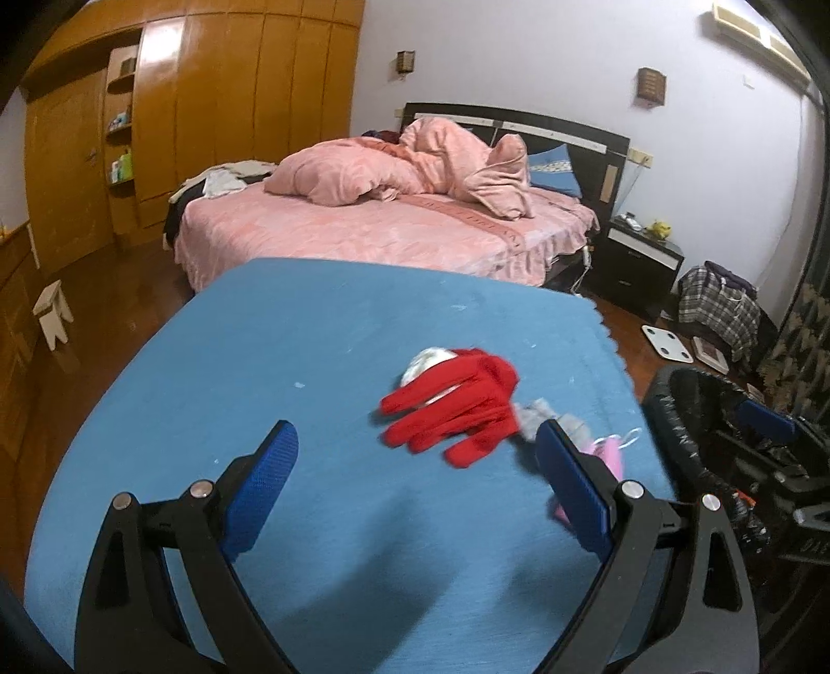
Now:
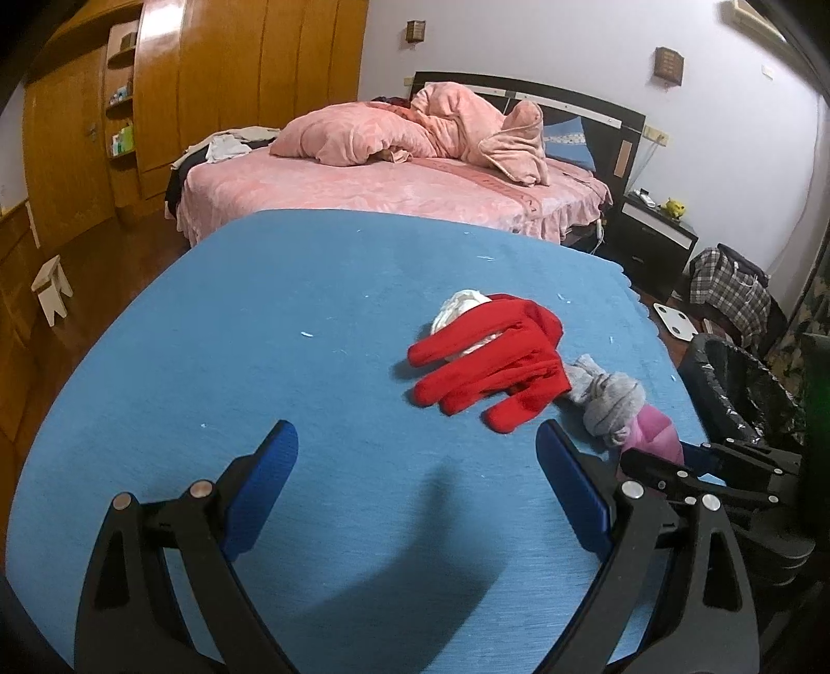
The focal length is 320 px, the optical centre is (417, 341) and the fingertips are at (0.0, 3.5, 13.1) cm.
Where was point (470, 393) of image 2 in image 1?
[432, 436]
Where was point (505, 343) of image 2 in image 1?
[462, 394]
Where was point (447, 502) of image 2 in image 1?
[410, 523]
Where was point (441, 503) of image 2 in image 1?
[405, 523]
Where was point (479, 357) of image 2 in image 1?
[440, 406]
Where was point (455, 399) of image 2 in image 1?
[419, 441]
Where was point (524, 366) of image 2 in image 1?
[478, 413]
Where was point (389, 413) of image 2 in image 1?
[364, 453]
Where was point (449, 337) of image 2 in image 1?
[415, 390]
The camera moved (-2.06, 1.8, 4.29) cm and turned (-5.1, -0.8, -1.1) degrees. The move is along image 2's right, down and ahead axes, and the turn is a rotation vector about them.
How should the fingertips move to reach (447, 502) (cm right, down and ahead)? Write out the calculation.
In image 1: (410, 523)
Lens distortion: too large to triangulate
Depth by eye ≈ 15.0 cm
Right of the camera ≈ 1.6 cm
Down from the camera ≈ 8.3 cm
Offset = (right, down, depth) - fingertips = (1.6, 8.3, 15.0) - (0.0, 3.5, 13.1) = (1.6, 4.8, 1.9) cm
Is that point where the fingertips would close? no
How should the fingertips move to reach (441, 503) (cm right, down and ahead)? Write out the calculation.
In image 1: (405, 523)
Lens distortion: too large to triangulate
Depth by eye ≈ 14.9 cm
Right of the camera ≈ 1.3 cm
Down from the camera ≈ 8.3 cm
Offset = (right, down, depth) - fingertips = (1.3, 8.3, 14.9) - (0.0, 3.5, 13.1) = (1.3, 4.8, 1.8) cm
Is that point where the fingertips would close? no
